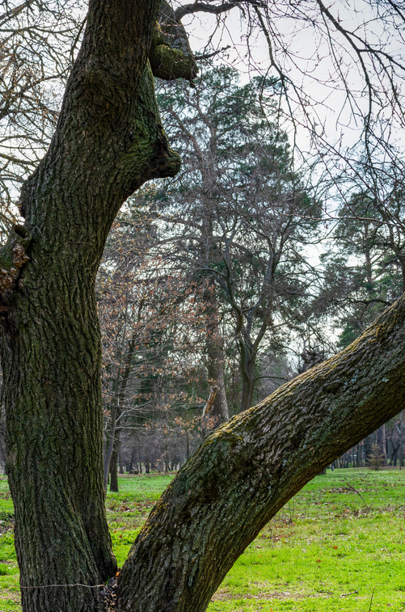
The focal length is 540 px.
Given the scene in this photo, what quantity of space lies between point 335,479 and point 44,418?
2431 centimetres

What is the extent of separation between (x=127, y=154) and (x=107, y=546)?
9.24ft

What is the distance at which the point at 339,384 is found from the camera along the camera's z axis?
136 inches

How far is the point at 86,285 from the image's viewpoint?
3921mm

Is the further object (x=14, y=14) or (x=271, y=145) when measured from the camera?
(x=271, y=145)

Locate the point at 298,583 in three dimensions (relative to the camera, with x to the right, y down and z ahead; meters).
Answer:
(1.34, 3.86, 7.45)

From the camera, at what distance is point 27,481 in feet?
12.0

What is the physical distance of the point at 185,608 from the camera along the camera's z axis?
3522mm

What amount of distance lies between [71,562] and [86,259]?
6.72 ft

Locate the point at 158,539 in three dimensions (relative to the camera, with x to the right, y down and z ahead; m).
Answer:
(-0.29, 1.56, 3.60)

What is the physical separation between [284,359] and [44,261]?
18.1 meters

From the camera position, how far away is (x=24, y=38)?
6.60 metres

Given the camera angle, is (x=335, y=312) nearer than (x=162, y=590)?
No

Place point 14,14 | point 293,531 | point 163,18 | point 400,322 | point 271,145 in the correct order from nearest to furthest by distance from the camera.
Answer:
1. point 400,322
2. point 163,18
3. point 14,14
4. point 293,531
5. point 271,145

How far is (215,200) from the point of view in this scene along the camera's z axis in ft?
48.4

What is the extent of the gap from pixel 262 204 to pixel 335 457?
1029 cm

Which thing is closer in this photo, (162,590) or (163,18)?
(162,590)

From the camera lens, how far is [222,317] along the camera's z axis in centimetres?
1908

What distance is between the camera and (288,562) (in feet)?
28.2

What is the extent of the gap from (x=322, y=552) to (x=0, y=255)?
7731 mm

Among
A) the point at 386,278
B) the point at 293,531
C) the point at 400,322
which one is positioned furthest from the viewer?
the point at 386,278

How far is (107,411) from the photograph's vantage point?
17085mm

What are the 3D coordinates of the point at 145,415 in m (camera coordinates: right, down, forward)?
(-2.71, 5.18, 25.72)
